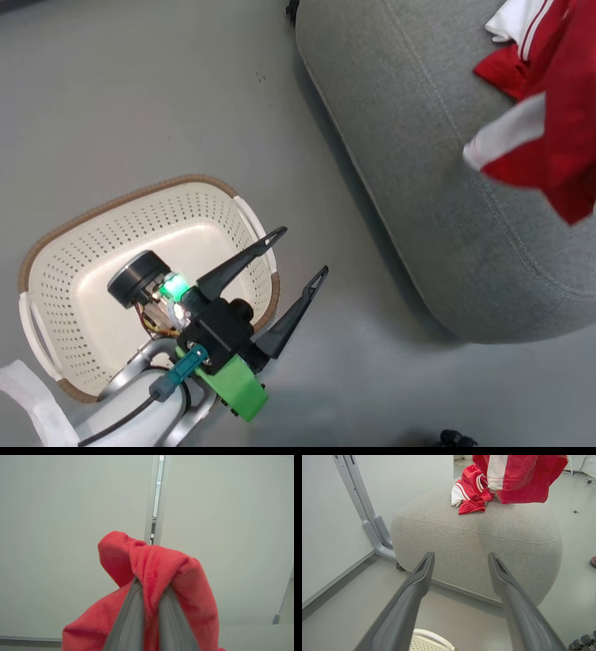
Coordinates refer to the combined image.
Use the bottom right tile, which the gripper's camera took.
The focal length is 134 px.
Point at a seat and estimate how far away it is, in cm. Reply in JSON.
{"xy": [473, 545], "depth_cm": 35.5}
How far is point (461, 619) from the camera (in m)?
0.489
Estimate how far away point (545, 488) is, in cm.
22.5
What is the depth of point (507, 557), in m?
0.333
